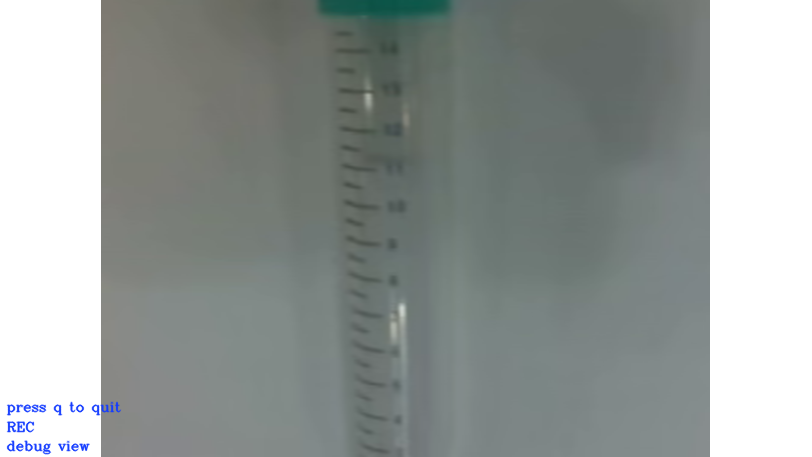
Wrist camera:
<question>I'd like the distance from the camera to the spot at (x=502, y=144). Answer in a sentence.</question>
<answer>Measured from the camera, the spot at (x=502, y=144) is 17.6 cm away.</answer>
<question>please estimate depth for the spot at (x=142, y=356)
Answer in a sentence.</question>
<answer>The distance between the lens and the spot at (x=142, y=356) is 18.5 cm.</answer>
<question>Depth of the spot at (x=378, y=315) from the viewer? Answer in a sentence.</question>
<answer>In this image, the depth of the spot at (x=378, y=315) is roughly 18.2 cm.</answer>
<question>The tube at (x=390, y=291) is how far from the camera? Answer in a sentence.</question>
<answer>The tube at (x=390, y=291) lies at roughly 18.1 cm from the camera.</answer>
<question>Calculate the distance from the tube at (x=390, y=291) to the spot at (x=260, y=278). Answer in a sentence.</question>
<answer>In the real scene, the tube at (x=390, y=291) and the spot at (x=260, y=278) are separated by 2.3 cm, point to point.</answer>
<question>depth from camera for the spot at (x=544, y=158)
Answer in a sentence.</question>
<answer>Along the camera's viewing axis, the spot at (x=544, y=158) is 17.6 cm out.</answer>
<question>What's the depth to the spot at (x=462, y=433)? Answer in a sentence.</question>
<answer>From the lens, the spot at (x=462, y=433) is about 18.6 cm away.</answer>
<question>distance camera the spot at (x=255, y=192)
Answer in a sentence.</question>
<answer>The distance between the camera and the spot at (x=255, y=192) comes out to 17.9 cm.</answer>
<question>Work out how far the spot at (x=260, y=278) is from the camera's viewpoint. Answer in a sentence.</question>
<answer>Along the camera's viewing axis, the spot at (x=260, y=278) is 18.2 cm out.</answer>
